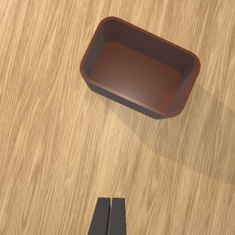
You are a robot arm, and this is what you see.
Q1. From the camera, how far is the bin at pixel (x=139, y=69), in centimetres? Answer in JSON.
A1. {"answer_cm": 32.7}

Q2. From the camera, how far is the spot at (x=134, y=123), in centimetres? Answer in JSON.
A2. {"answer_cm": 32.6}

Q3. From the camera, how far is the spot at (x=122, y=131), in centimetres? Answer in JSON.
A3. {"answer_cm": 32.5}

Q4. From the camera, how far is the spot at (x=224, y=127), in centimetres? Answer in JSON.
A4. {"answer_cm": 32.9}

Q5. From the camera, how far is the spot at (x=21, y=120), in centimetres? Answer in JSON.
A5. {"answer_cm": 32.3}

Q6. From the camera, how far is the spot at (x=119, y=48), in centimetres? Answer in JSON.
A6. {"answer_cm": 32.8}

